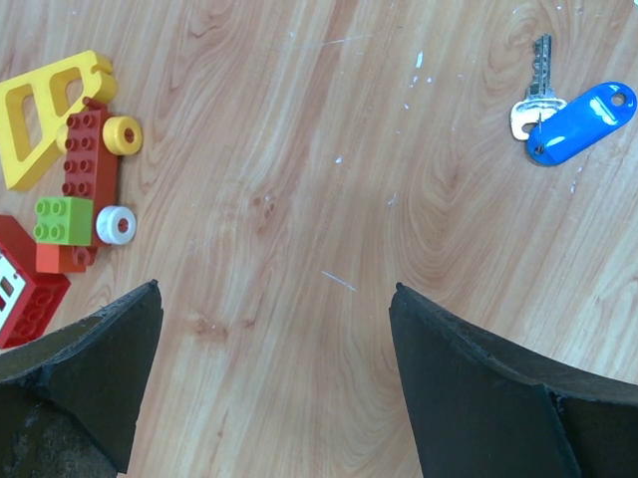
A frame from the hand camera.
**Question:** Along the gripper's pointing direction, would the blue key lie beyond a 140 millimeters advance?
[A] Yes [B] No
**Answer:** B

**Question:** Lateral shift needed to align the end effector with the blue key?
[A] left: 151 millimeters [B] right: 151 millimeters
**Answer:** B

